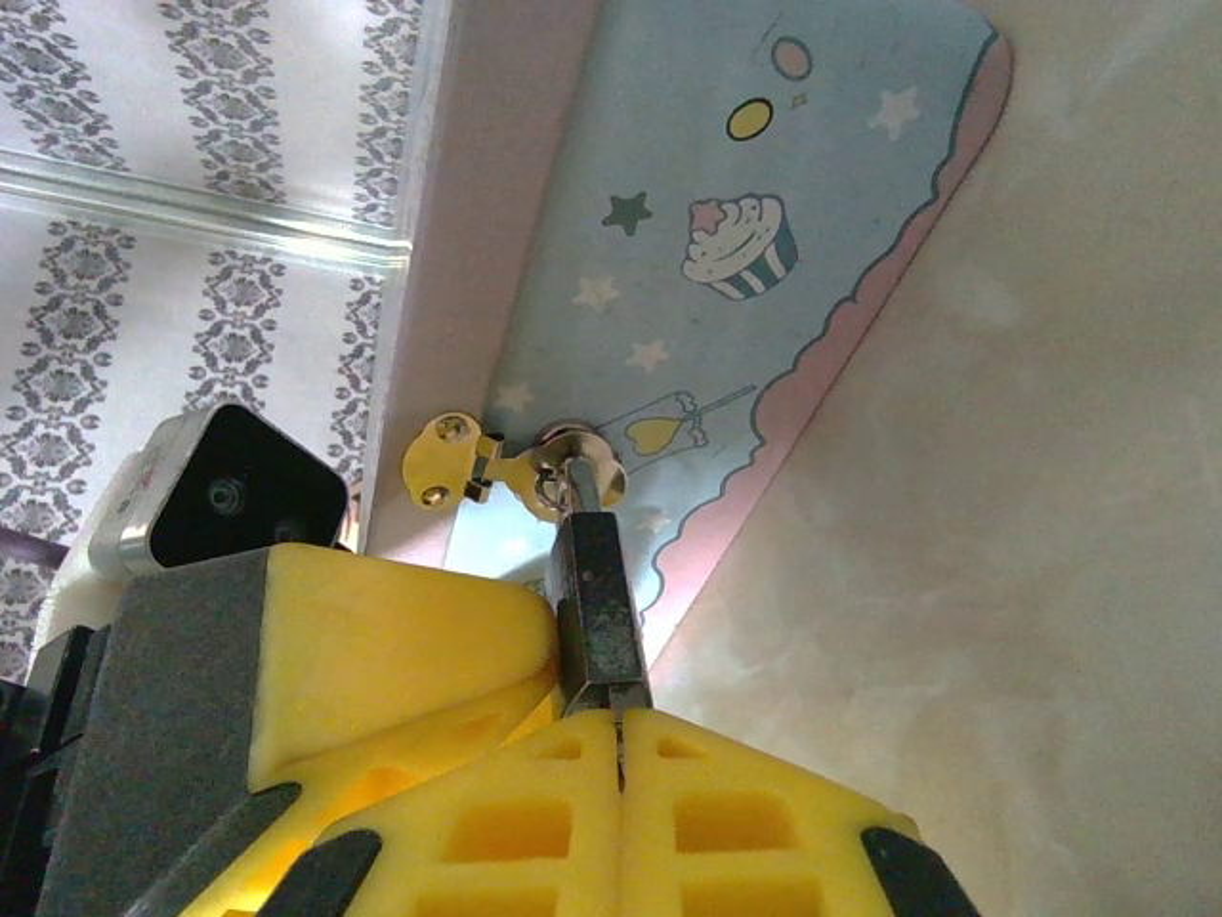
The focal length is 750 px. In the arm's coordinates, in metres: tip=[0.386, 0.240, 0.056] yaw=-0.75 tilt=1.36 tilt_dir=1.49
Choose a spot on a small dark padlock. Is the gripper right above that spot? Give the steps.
Small dark padlock: pixel (602, 600)
Spot straight below the gripper: (616, 750)
Offset right in the picture ~ -0.004 m
Offset up in the picture ~ 0.020 m
Picture right, in the arm's axes = (cos(yaw), sin(yaw)) = (cos(-0.75), sin(-0.75)) = (0.732, -0.682)
Picture up, in the arm's axes = (-sin(yaw), cos(yaw)) = (0.682, 0.732)
Move = offset right * picture right + offset up * picture up = -0.004 * (0.732, -0.682) + 0.020 * (0.682, 0.732) = (0.011, 0.017) m
Goal = tip + move = (0.386, 0.240) + (0.011, 0.017) = (0.397, 0.257) m
Distance to move = sqrt(0.011**2 + 0.017**2) = 0.02025 m
Lined up (within 0.02 m)? 0.02025 >= 0.02, so no
